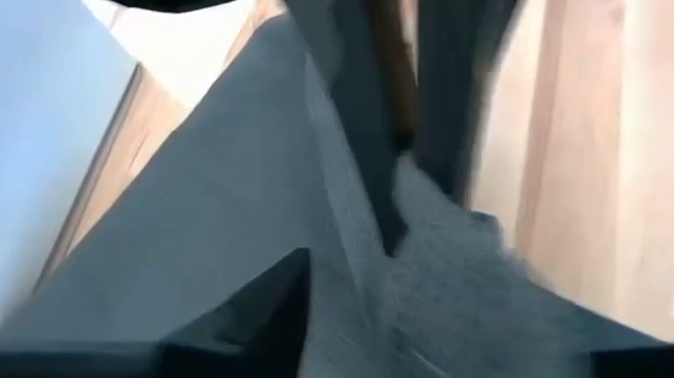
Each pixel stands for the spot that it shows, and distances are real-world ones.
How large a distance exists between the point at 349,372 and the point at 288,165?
125 mm

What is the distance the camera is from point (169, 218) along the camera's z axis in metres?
0.248

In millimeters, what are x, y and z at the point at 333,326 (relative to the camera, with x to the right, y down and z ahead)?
(-2, 68, 194)

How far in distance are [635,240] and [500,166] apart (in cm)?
7.1

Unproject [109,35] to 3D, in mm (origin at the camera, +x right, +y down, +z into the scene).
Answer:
(-178, -120, 309)

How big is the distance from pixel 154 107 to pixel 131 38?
0.319 feet

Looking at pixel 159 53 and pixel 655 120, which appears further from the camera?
pixel 159 53

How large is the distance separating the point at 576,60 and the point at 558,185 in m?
0.087

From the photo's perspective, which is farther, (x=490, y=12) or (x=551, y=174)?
(x=551, y=174)

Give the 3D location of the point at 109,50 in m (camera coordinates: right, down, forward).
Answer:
(-0.178, -0.108, 0.310)

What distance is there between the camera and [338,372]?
0.601 feet

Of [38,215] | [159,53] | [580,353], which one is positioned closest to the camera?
[580,353]

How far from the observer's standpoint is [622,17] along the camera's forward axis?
0.795ft

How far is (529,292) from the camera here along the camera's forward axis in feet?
0.242

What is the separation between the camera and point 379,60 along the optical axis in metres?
0.078

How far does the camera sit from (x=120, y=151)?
291 millimetres

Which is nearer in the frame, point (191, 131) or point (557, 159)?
point (557, 159)

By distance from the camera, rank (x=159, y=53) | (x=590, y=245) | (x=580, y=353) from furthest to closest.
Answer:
(x=159, y=53) > (x=590, y=245) > (x=580, y=353)

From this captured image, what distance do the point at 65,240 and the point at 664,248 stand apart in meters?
0.346

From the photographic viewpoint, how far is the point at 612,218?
0.622ft

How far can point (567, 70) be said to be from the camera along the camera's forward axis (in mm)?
234

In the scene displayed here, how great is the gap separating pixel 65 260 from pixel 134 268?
0.178ft

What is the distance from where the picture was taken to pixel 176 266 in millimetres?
232
